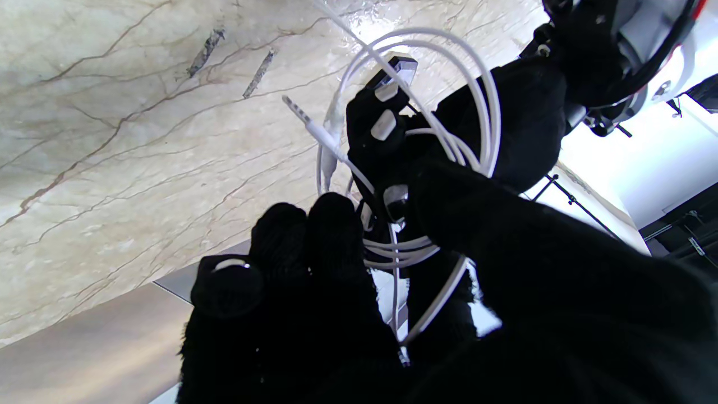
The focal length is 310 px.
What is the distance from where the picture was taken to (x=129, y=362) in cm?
37.8

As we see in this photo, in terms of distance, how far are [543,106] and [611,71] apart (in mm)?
48

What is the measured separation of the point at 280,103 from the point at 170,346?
358 mm

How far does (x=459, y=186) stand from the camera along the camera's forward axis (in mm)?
80

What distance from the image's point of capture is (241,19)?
0.704 feet

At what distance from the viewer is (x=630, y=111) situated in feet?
0.569

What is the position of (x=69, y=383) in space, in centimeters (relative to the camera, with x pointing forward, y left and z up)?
(33.7, 32.6, -20.4)

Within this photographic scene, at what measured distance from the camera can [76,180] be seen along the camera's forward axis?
222mm

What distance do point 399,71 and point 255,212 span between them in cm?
28.8

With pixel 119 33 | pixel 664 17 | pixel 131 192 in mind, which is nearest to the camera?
pixel 664 17

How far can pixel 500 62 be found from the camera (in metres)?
0.732

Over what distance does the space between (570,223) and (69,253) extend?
372 millimetres

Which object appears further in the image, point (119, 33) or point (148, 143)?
point (148, 143)

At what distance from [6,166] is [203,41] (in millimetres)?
142

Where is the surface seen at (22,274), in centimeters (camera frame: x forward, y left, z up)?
(25.3, 28.4, -6.1)

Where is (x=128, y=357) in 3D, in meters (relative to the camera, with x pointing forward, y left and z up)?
(0.379, 0.289, -0.194)

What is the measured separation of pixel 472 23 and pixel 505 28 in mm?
163

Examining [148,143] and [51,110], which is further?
[148,143]

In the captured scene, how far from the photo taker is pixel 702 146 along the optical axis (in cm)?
306.9

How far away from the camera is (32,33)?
146 mm

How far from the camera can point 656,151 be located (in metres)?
3.105

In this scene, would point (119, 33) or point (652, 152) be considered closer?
point (119, 33)

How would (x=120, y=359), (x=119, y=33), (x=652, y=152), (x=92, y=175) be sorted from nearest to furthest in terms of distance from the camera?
(x=119, y=33) → (x=92, y=175) → (x=120, y=359) → (x=652, y=152)
